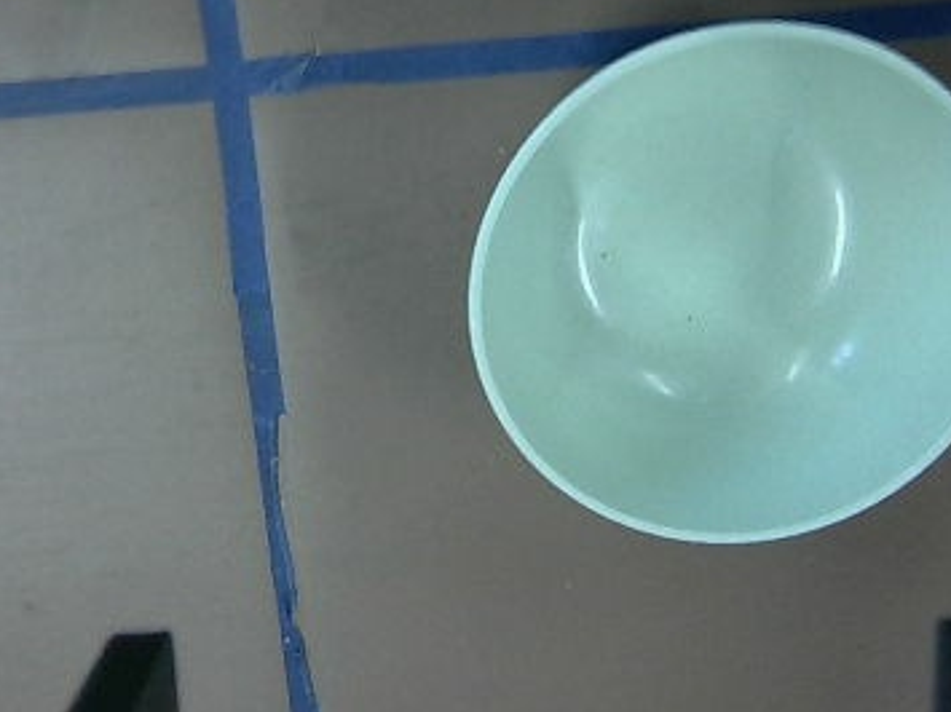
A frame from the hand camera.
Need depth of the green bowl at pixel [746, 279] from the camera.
14.1 inches
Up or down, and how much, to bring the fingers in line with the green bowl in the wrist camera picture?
up: 0.5 inches
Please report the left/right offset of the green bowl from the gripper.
right: 2.8 inches
